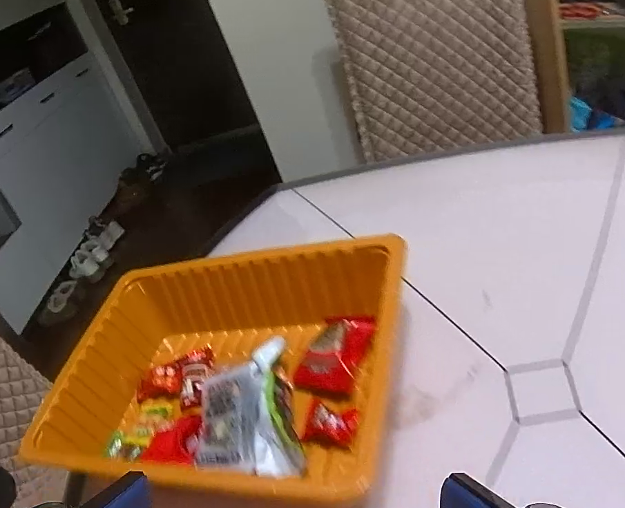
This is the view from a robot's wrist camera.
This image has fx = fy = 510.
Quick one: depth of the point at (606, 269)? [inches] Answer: 15.5
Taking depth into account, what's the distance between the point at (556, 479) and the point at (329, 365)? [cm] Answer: 17.5
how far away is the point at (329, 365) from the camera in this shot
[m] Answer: 0.362
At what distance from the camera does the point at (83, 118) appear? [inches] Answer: 103.6
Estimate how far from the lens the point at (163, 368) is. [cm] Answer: 42.5
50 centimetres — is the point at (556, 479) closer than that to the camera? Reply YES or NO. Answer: YES.
